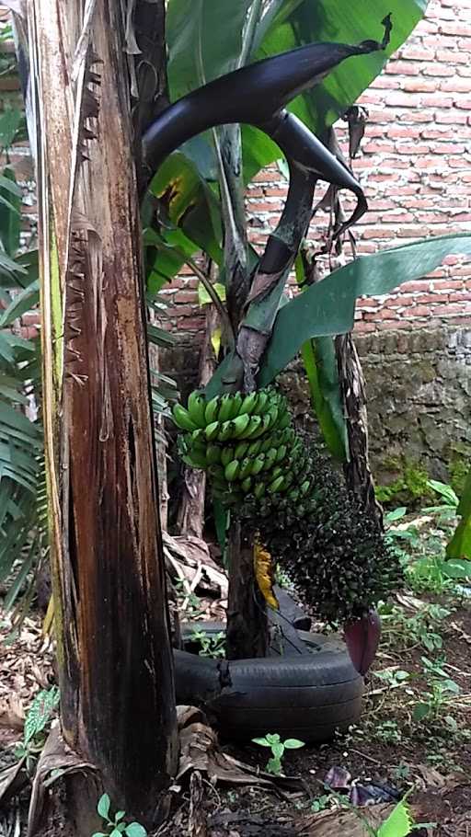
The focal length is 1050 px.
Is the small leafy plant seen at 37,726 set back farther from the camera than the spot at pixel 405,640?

no

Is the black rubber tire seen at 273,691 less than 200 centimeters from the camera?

no

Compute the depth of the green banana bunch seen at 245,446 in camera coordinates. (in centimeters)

263.6 centimeters

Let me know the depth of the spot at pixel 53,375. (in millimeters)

2374 millimeters

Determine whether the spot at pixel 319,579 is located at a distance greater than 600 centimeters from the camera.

no

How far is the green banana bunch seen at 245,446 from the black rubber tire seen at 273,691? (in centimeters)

80.3 centimeters

